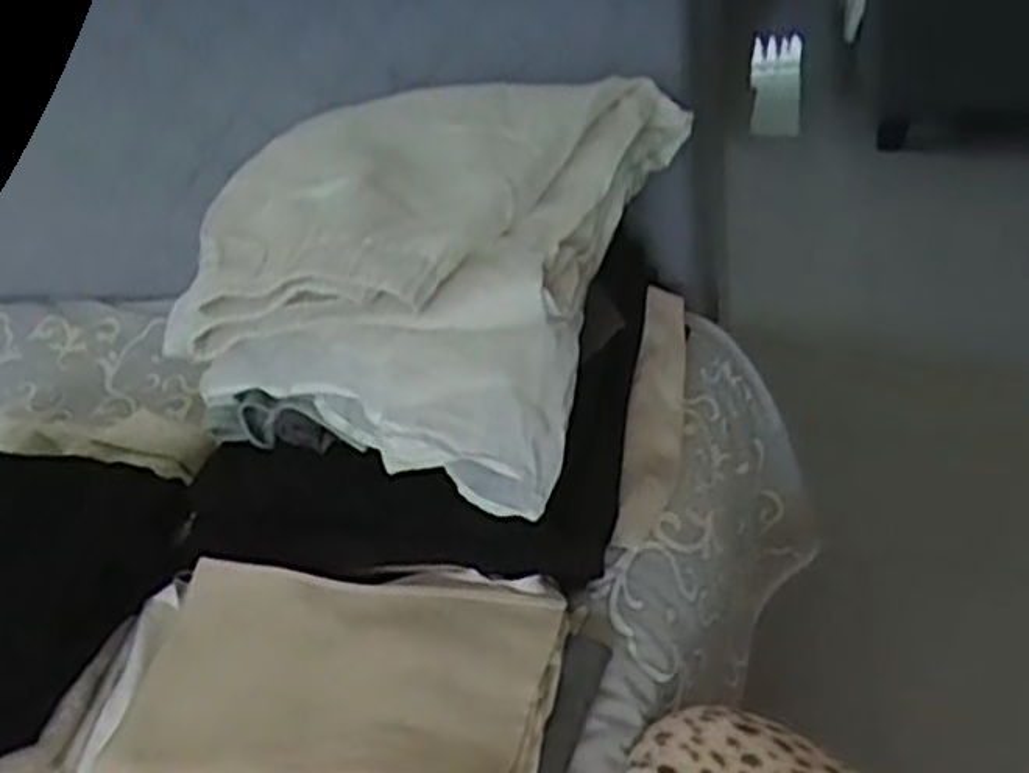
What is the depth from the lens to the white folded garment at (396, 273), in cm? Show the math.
Opposite edges: (649, 79), (484, 511)
True size across the line of sight ≈ 33.0 cm
Size in the image = √((649 − 484)² + (511 − 79)²) = 462 px
Focal length ≈ 1040 px
Distance = focal length × true size ÷ size in the image = 1040 × 33.0 ÷ 462 = 74.3 cm
